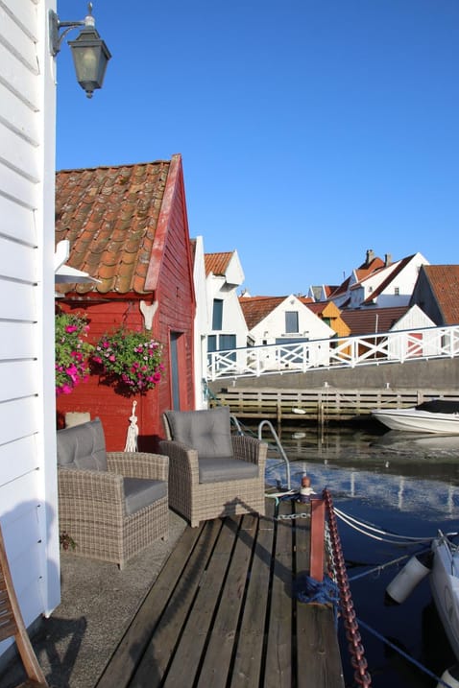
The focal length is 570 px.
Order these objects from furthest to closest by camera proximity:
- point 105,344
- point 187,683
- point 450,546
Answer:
1. point 105,344
2. point 450,546
3. point 187,683

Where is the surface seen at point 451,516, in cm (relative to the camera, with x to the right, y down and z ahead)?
(321, 250, 820)

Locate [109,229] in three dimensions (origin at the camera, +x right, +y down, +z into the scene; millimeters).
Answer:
(-1692, -1617, 8032)

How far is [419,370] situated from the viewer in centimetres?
2031

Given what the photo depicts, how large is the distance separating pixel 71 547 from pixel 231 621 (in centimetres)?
161

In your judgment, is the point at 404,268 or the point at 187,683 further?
the point at 404,268

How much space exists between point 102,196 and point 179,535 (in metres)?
5.64

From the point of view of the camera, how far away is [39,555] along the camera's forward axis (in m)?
3.38

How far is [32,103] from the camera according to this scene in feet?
10.8

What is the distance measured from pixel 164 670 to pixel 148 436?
4.58 meters

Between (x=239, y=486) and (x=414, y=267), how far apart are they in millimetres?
43110

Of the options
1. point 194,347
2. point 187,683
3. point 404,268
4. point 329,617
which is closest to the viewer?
point 187,683

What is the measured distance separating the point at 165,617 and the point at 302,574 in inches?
46.5

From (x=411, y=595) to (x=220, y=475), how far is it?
221 centimetres

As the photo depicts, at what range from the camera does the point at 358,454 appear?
13865mm

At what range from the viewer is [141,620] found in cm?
349

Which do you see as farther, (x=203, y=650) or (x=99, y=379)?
(x=99, y=379)

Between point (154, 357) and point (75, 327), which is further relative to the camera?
point (154, 357)

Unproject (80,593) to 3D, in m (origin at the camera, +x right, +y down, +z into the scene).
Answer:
(-1.02, 1.70, 3.87)

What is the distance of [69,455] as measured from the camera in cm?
483

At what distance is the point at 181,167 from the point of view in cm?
941

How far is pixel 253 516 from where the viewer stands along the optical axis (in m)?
5.65

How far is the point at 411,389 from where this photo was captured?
19.6 m
